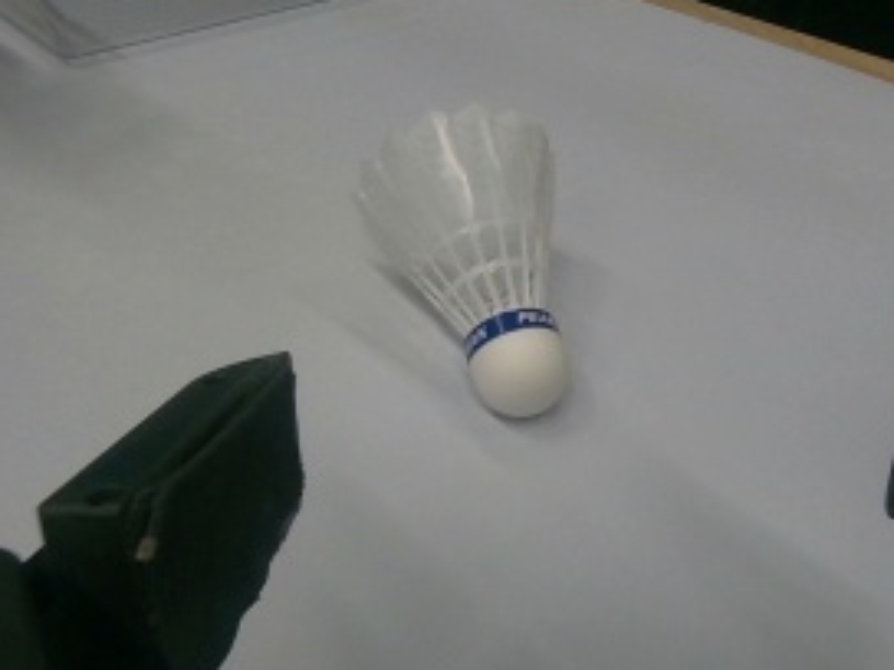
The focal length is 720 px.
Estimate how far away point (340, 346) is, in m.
0.211
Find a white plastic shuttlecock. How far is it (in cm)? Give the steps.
Location: (458, 192)
Endpoints: (449, 117), (468, 366)
Apparent span = √((468 − 449)² + (366 − 117)²) = 250 px
Actual span ≈ 7.0 cm
Distance from the camera = focal length × actual span ÷ apparent span = 720 × 7.0 ÷ 250 = 20.2 cm
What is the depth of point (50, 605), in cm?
6.1
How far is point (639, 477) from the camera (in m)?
0.184
